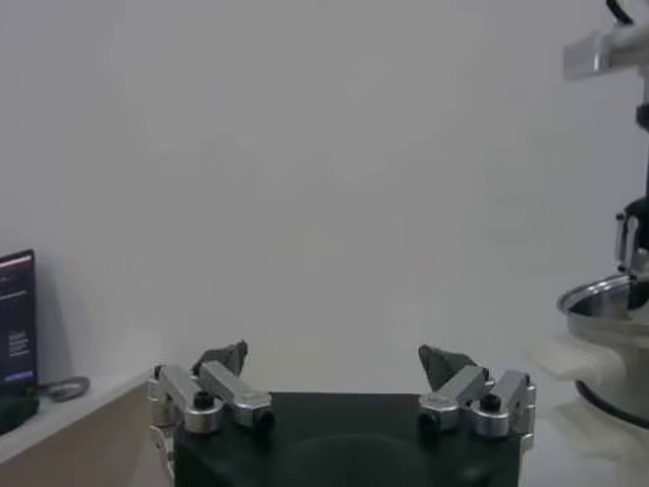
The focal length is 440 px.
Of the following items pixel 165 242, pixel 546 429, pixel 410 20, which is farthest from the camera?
pixel 165 242

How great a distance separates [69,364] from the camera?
81.4 cm

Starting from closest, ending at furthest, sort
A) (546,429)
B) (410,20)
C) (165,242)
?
1. (546,429)
2. (410,20)
3. (165,242)

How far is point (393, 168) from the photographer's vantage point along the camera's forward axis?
716mm

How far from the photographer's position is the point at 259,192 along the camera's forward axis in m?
0.754

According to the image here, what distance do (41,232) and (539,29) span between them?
3.104 ft

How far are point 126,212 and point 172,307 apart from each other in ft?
0.646

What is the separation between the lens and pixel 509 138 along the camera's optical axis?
68.6 cm

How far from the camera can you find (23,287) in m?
0.805

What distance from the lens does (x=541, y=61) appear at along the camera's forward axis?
0.680 metres

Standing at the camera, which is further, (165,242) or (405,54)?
(165,242)

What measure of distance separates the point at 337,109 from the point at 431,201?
0.219 metres

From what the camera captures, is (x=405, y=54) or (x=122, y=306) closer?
(x=405, y=54)

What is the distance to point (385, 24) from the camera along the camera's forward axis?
0.723m

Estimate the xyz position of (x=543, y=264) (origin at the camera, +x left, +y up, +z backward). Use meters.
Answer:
(-0.338, -0.032, -0.676)

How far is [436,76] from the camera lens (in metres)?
0.707

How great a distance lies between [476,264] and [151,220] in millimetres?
570

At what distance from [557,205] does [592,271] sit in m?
0.113

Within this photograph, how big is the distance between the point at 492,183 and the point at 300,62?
375mm

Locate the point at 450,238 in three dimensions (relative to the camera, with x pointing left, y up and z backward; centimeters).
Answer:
(-20.0, 0.7, -70.0)

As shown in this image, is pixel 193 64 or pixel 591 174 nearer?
pixel 591 174

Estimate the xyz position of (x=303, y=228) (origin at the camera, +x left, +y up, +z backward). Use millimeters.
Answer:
(36, 25, -741)

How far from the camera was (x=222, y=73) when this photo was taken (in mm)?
769
